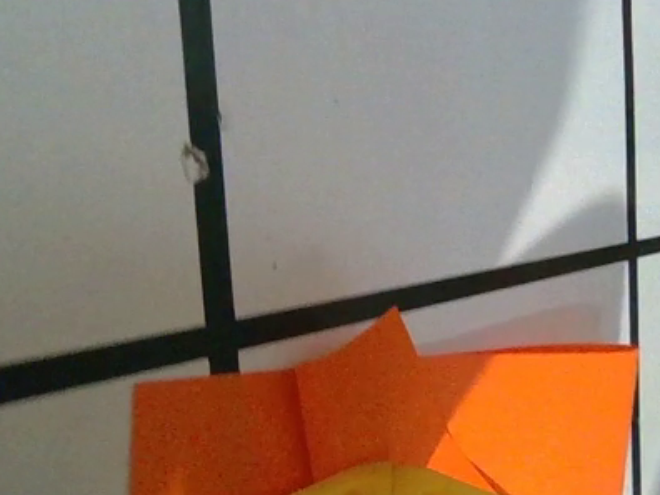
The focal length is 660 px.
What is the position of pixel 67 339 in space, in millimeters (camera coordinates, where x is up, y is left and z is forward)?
(-10, 27, 70)

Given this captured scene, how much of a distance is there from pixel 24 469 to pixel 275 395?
3.0 centimetres

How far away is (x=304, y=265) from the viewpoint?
0.287 feet

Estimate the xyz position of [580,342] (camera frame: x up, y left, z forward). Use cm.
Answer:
(-1.9, -5.0, 12.9)

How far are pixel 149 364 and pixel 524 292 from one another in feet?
0.227

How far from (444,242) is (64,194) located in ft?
0.187

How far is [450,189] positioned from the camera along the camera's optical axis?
0.104 m

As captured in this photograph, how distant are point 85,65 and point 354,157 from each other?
3.7cm

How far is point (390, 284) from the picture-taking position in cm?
9.7

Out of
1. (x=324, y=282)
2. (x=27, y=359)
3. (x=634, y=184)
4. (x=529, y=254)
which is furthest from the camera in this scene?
(x=634, y=184)

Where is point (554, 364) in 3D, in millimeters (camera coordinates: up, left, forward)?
(-21, -41, 117)

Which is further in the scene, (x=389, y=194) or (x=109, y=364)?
(x=389, y=194)

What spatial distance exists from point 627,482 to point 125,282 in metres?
0.123

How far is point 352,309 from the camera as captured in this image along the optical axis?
0.093 m

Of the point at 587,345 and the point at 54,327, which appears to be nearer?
the point at 54,327

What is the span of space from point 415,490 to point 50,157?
2.21 inches

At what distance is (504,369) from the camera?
0.361 feet

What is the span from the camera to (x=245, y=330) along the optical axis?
8.3cm

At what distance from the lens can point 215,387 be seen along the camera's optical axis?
0.080 metres

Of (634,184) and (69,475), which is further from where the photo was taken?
(634,184)

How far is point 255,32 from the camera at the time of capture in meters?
0.082

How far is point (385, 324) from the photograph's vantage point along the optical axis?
94mm

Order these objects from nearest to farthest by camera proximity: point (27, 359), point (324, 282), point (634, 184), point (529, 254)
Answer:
1. point (27, 359)
2. point (324, 282)
3. point (529, 254)
4. point (634, 184)
